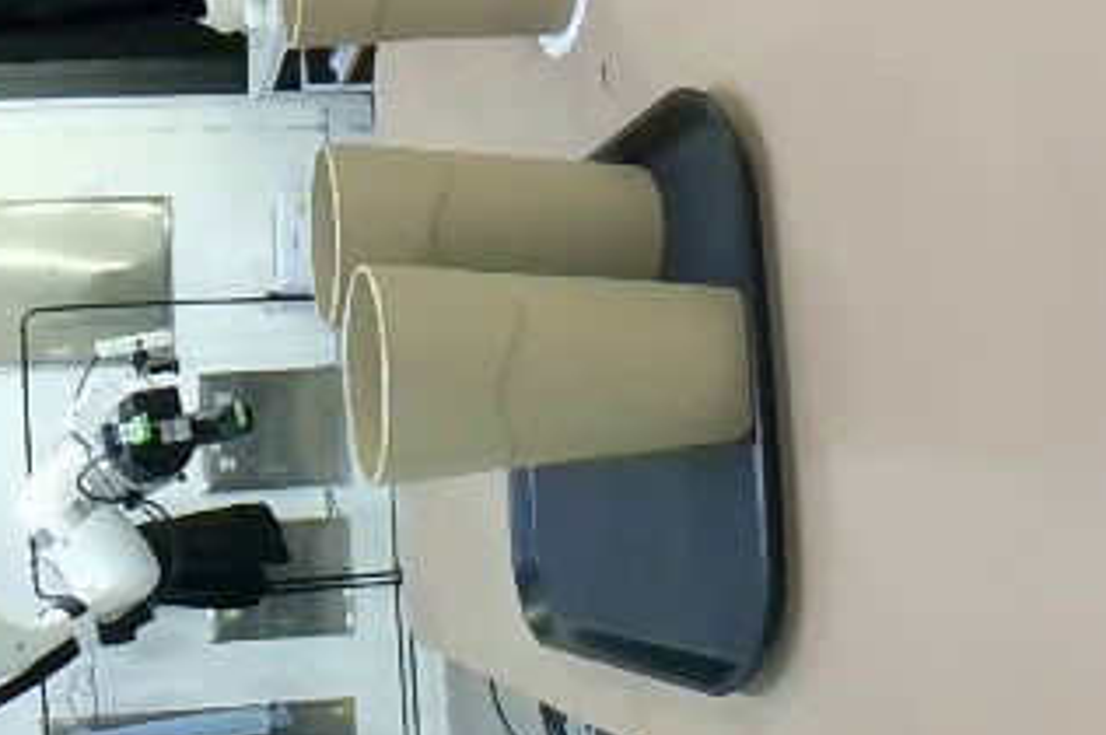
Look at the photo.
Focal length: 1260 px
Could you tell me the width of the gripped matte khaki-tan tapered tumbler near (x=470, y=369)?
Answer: About 7.0 cm
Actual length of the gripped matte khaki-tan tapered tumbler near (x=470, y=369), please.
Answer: About 16.7 cm
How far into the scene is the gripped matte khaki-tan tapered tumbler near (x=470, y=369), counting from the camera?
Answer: About 45.6 cm
